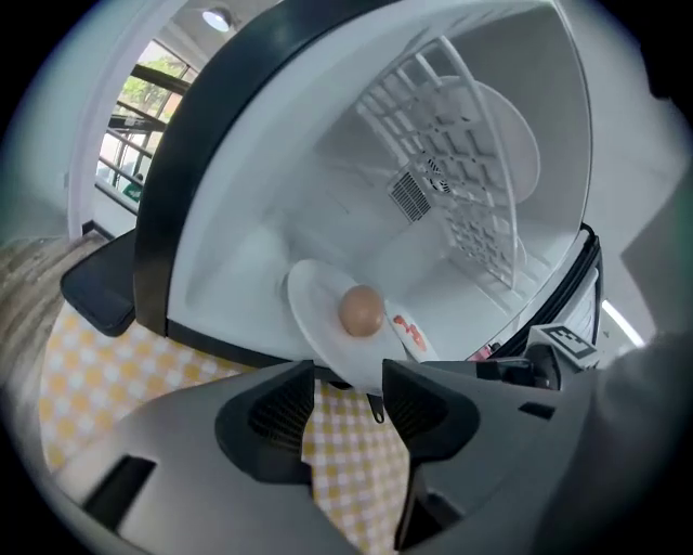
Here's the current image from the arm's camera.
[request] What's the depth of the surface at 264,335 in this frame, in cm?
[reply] 9.5 centimetres
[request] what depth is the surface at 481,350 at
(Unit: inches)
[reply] 9.1 inches
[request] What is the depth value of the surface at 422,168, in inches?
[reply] 8.1 inches
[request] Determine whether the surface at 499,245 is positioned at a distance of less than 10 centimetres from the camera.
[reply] No
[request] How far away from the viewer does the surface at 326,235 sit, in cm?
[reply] 26.8 centimetres
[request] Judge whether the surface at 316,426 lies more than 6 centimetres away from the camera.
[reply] Yes
